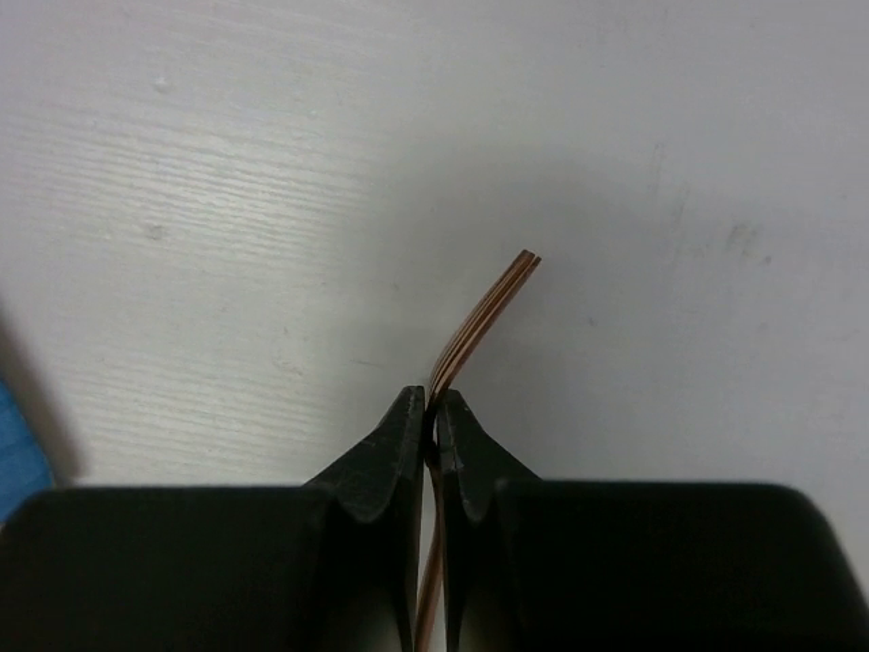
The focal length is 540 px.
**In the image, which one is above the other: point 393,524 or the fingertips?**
In the image, the fingertips are above point 393,524.

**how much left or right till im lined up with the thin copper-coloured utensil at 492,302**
0.018 m to the right, more or less.

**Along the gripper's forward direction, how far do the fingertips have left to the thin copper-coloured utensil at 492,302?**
0.026 m.

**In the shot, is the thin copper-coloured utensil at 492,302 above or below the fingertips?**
In the shot, the thin copper-coloured utensil at 492,302 is above the fingertips.

